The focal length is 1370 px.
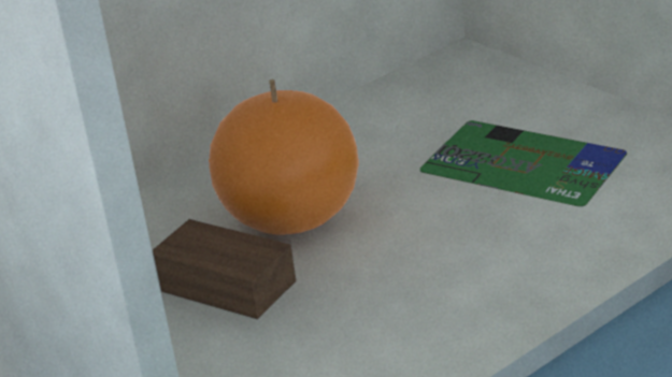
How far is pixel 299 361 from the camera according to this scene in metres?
0.540

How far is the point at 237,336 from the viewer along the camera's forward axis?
1.833 ft

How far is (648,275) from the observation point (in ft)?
1.859

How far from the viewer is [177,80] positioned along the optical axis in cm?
66.0

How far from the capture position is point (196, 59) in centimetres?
66.3

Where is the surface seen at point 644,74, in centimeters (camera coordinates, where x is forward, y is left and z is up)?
(67.8, -15.3, 5.7)

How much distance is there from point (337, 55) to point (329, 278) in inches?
6.78

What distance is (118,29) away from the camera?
62.9 centimetres

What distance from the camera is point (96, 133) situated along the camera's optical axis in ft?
1.201

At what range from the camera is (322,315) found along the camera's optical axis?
1.854 feet

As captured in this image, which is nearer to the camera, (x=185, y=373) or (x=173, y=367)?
(x=173, y=367)

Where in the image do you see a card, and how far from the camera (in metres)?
(525, 162), 0.651 metres

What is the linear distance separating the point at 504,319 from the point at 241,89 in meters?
0.207

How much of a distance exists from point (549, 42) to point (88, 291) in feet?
1.241

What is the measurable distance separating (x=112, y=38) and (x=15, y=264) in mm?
195

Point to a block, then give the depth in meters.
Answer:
(224,267), 0.568 meters

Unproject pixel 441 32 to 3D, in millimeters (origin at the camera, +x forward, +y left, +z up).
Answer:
(765, -59, 87)
